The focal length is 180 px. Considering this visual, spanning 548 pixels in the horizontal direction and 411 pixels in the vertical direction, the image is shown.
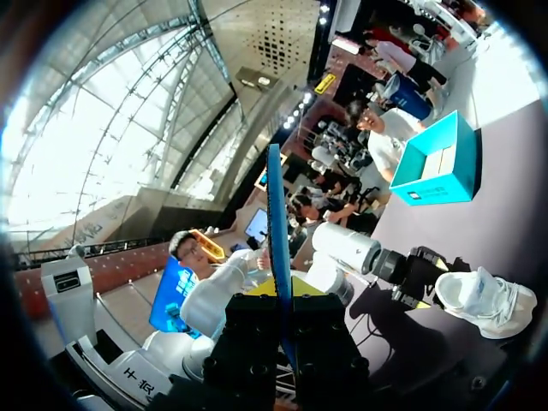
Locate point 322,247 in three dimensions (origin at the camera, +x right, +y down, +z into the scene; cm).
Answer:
(10.2, 10.2, 49.3)

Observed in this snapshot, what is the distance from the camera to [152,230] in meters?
4.242

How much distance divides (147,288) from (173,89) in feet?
14.861

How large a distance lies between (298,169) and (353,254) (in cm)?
657.2

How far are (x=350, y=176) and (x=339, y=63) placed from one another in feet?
15.258

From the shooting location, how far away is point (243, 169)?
7117 mm

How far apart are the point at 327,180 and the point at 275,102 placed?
4.483m

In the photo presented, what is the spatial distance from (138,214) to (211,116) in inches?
148.68

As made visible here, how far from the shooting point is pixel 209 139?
5.328 meters

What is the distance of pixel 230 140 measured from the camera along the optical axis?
6189 mm

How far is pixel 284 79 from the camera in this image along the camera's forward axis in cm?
511.8

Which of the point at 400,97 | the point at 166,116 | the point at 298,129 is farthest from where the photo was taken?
the point at 298,129

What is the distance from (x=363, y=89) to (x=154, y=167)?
6.809 meters

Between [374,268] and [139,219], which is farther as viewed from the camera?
[139,219]

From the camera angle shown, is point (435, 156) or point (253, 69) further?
point (253, 69)

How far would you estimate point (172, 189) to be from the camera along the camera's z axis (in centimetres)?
471.5

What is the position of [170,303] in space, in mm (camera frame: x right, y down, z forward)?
(-1022, 823, 1202)

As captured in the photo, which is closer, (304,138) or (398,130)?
(398,130)

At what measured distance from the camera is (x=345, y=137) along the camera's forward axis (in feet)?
13.808

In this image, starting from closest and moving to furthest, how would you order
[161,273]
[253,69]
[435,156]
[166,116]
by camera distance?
1. [435,156]
2. [161,273]
3. [166,116]
4. [253,69]

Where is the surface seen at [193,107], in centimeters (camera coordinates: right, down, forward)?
(-269.0, -301.2, 413.2)

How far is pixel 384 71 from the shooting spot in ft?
12.968

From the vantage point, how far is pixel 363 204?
9.169 ft
